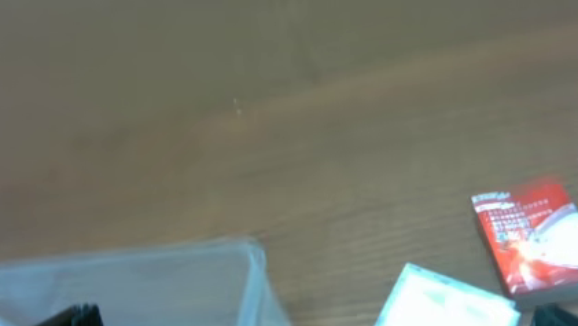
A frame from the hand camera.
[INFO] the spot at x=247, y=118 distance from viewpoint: 63.6cm
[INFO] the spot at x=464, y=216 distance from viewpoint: 39.2cm
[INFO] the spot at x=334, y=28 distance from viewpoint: 59.4cm
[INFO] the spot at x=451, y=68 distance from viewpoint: 55.3cm
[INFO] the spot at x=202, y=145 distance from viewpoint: 62.6cm
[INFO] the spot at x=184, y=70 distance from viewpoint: 65.7cm
